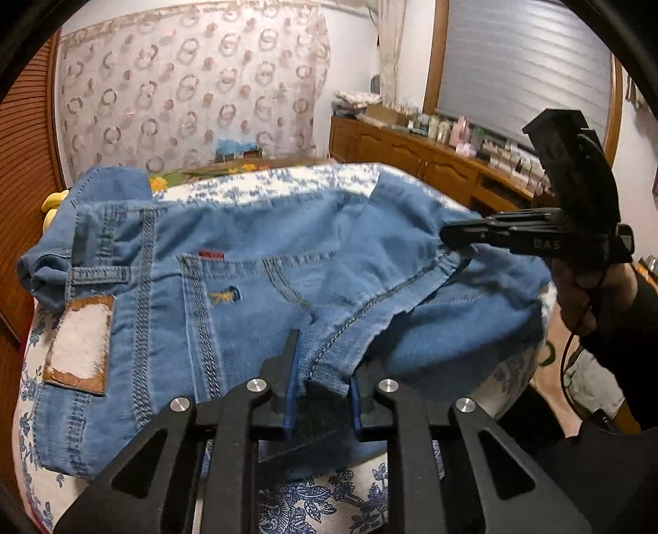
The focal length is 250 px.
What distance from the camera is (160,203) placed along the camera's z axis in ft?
0.551

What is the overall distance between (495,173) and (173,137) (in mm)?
2070

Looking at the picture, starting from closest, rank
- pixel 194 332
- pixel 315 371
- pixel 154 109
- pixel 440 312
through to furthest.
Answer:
1. pixel 315 371
2. pixel 194 332
3. pixel 440 312
4. pixel 154 109

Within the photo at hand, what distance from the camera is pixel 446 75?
1276mm

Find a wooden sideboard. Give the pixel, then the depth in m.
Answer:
[415, 164], 1.414 m

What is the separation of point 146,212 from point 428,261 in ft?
0.665

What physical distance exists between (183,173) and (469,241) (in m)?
1.341

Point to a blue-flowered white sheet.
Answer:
[313,497]

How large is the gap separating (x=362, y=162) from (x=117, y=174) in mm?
1813

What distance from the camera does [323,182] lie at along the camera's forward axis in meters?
0.396

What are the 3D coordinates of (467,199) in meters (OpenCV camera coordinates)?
(0.791, -0.420, 1.193)

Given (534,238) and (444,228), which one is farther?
(444,228)

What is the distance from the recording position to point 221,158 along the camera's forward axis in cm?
161.3

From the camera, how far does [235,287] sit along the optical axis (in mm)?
163

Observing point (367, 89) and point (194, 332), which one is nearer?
point (194, 332)

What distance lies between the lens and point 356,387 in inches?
3.20

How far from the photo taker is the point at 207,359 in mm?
116

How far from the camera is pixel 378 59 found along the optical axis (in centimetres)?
163.6

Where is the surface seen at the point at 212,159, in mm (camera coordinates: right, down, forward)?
(-840, -890, 1674)
